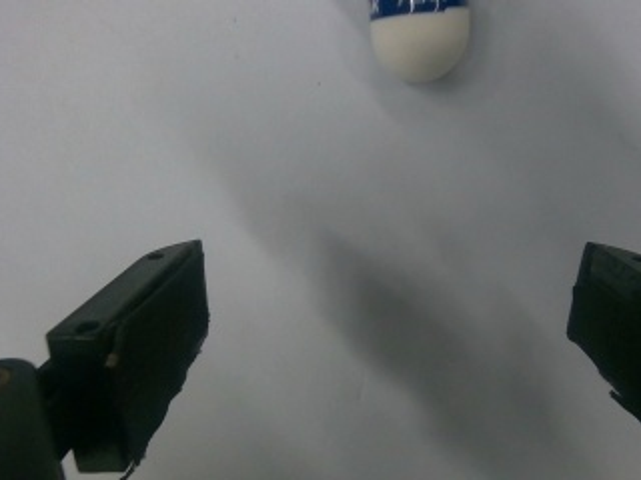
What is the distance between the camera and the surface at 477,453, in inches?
Its depth is about 5.4 in.
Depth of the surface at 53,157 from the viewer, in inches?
Estimated at 5.7 in.
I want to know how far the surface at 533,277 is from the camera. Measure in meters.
I'd estimate 0.128 m.
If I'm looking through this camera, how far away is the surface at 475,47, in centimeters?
It's roughly 12.2 cm from the lens.
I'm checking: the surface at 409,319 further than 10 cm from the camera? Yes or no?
Yes
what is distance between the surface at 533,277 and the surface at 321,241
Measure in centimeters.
Close to 6.6 cm.
